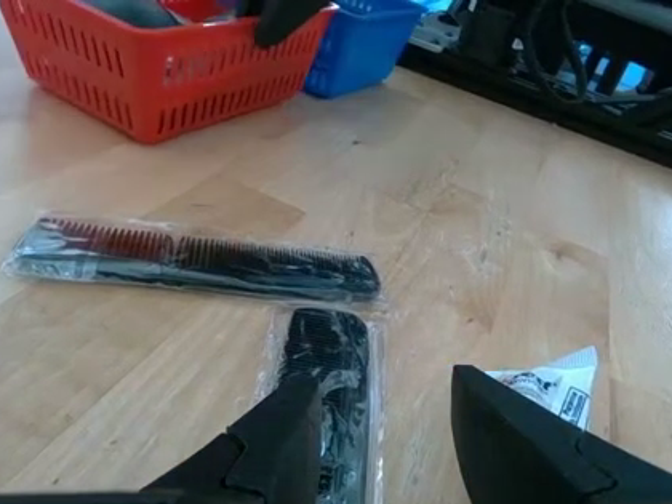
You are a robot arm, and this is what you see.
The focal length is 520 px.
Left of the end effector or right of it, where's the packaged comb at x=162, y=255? My answer: left.
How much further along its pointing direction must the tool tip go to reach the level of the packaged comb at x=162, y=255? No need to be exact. 3 inches from the fingertips.
